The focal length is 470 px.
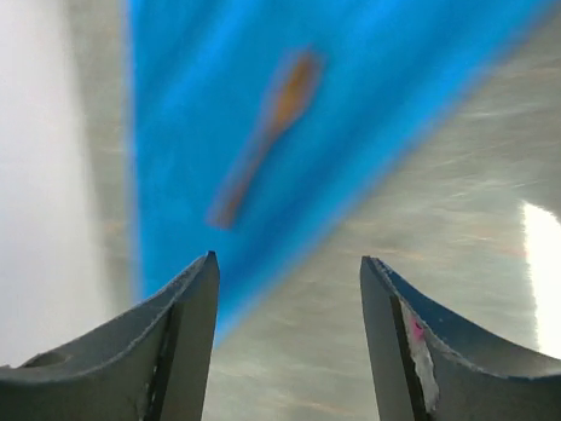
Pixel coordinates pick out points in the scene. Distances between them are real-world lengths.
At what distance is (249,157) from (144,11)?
18.6 cm

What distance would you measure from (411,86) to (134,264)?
1.192ft

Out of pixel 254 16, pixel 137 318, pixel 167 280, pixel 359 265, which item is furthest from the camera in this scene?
pixel 167 280

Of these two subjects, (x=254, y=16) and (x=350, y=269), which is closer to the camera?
(x=350, y=269)

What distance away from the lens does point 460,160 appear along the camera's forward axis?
245 millimetres

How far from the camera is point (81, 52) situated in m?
0.530

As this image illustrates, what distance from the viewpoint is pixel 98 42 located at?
0.501 meters

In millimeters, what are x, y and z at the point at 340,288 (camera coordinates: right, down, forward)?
(40, 52, 314)

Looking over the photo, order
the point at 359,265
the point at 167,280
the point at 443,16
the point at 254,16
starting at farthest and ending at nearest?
the point at 167,280 → the point at 254,16 → the point at 359,265 → the point at 443,16

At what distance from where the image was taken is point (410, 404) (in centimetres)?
9.1

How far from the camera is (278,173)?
33.6 centimetres

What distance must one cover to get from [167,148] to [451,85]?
0.272 meters

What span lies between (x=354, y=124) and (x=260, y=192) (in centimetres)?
10.0

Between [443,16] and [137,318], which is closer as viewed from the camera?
[137,318]

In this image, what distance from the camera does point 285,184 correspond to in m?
0.332

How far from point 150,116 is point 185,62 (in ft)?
0.240

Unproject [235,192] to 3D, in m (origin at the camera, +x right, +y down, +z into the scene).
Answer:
(-0.035, -0.014, 0.373)

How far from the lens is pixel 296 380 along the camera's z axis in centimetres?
35.6

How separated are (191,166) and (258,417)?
8.62 inches

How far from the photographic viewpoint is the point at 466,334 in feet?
0.280

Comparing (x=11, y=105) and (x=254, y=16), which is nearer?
(x=254, y=16)

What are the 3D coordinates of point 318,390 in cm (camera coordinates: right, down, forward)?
(2.8, 12.9, 34.1)

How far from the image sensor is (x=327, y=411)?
0.339 metres
